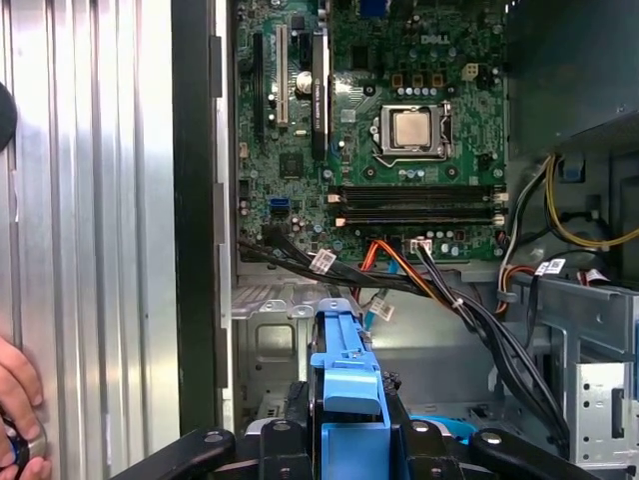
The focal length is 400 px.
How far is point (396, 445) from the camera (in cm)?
11.0
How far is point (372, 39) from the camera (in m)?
0.355
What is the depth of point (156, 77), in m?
0.366
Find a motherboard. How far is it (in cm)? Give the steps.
Pixel: (371, 100)
Edges: (238, 130), (503, 130)
Size in pixels = 503 - 238 = 265 px
Actual size ≈ 24.2 cm
Depth = focal length × actual size / size in pixels = 400 × 24.2 / 265 = 36.5 cm
